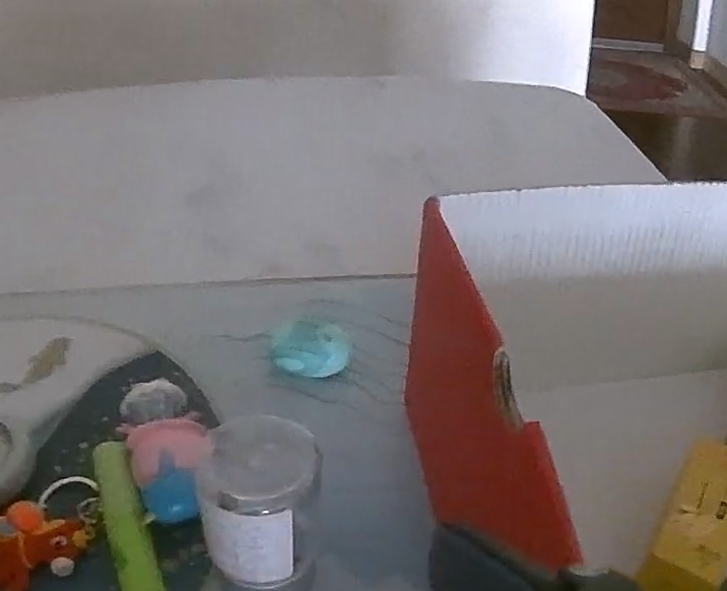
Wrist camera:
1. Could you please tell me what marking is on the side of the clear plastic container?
A white label
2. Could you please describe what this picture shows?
A tabletop holds a red and white cardboard box, a clear plastic container, a shiny turquoise object and several small colourful items.
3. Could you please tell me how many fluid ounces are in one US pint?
16 US fluid ounces
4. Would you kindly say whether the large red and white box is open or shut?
The box is open.
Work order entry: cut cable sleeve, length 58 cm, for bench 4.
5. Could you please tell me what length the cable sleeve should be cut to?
The cable sleeve should be cut to 58 cm.
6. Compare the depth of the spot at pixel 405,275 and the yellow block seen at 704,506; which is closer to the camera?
The yellow block seen at 704,506
